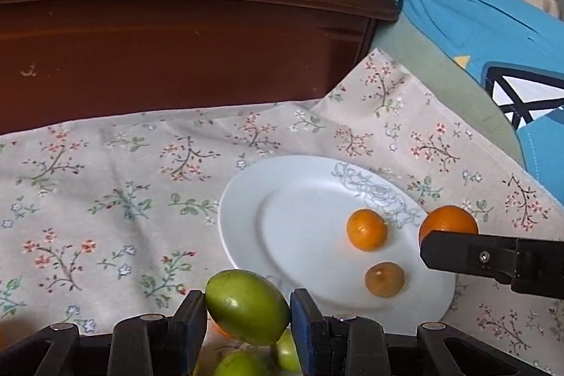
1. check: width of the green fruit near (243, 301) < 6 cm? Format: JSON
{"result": true}
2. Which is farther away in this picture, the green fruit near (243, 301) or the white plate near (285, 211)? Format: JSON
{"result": "white plate"}
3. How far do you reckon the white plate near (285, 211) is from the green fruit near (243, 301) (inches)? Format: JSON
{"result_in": 8.4}
